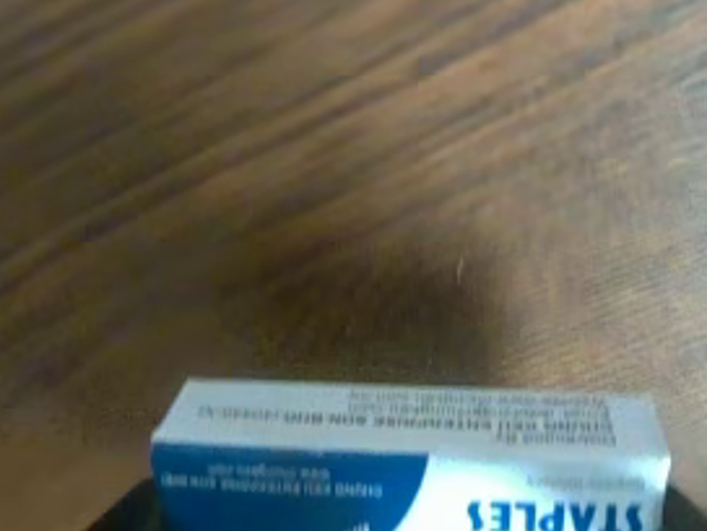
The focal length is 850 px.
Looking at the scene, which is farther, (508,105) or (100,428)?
(100,428)

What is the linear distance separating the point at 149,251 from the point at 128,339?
0.013m

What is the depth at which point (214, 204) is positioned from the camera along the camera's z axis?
10.6cm

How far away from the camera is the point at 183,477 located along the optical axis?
0.085 m

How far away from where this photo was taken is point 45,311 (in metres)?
0.114

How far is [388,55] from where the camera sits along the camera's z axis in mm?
96

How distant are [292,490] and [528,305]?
0.040 metres

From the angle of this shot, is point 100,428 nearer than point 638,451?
No

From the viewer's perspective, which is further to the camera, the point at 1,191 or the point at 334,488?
the point at 1,191

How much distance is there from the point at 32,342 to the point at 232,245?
3.1 cm

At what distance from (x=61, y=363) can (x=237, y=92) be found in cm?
4.6

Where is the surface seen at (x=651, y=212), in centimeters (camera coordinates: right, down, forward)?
(3.6, -0.7, 10.1)

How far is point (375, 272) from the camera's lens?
0.107m

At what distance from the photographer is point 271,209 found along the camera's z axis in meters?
0.105

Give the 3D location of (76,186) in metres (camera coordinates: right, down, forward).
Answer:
(-0.034, -0.010, 0.106)

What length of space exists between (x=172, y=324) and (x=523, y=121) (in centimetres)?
5.2

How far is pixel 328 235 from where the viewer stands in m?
0.106

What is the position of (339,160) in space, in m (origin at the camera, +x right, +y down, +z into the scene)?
(-0.002, -0.013, 0.102)

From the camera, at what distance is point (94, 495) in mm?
126

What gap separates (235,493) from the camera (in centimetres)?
8.4
